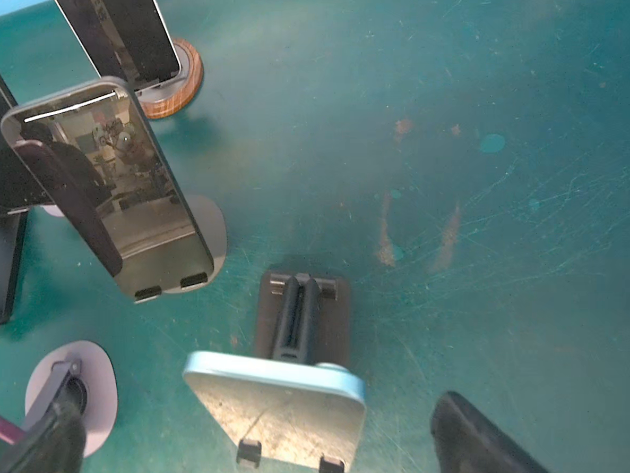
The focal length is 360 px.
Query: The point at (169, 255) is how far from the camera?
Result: 23.5 centimetres.
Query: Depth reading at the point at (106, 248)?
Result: 21.7 centimetres.
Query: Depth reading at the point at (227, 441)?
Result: 26.1 centimetres.
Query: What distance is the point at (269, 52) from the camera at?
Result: 35.2 centimetres.
